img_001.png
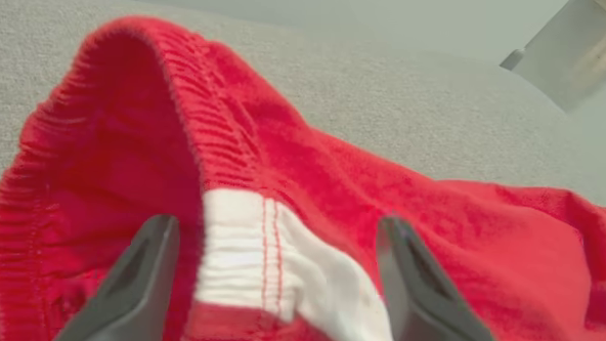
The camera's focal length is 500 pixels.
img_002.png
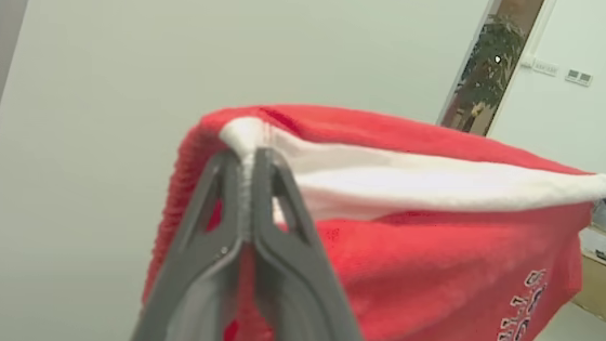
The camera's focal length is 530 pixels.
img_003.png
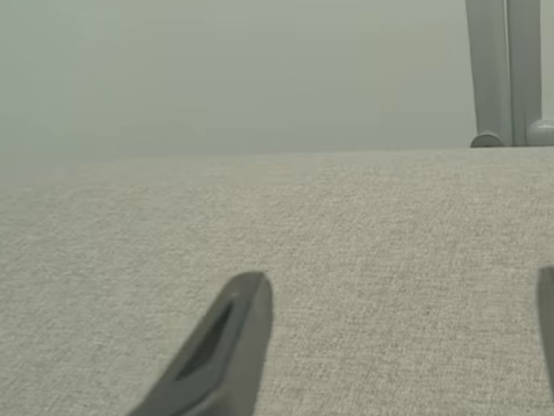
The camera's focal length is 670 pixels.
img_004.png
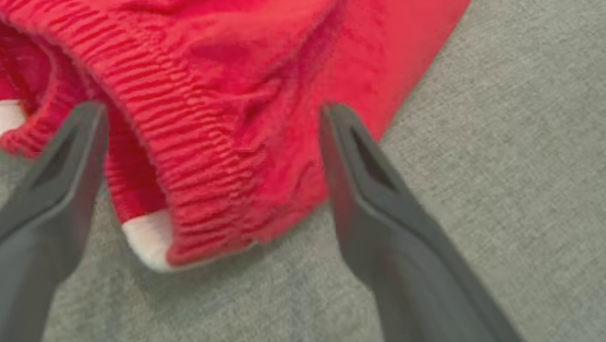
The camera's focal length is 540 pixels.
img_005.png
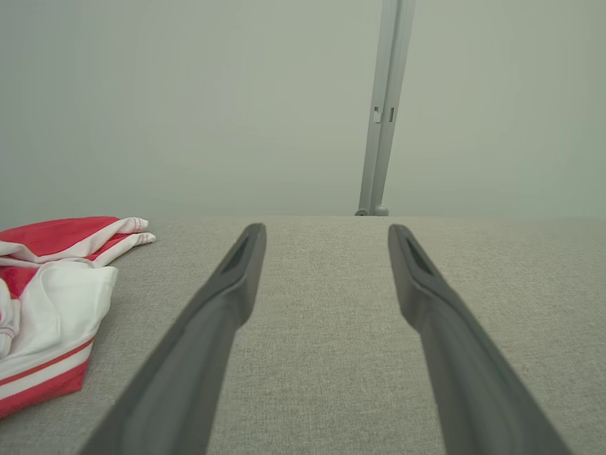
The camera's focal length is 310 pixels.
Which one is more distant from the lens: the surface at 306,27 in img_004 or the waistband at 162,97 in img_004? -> The surface at 306,27 in img_004.
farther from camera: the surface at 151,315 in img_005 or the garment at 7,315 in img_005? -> The surface at 151,315 in img_005.
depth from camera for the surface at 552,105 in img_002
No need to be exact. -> 390 centimetres.
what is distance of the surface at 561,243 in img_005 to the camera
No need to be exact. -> 43 centimetres.
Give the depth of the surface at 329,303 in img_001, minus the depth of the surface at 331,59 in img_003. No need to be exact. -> -62 centimetres.
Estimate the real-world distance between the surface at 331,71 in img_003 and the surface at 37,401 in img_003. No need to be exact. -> 54 centimetres.
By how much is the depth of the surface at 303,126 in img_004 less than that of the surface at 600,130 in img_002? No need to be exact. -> 356 centimetres.
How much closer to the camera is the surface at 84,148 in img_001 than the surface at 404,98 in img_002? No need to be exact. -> 94 centimetres.
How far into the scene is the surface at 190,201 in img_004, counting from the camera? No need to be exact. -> 11 centimetres.
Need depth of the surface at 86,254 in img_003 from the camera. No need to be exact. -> 36 centimetres.
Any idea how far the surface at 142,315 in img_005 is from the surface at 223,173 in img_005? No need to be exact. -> 52 centimetres.
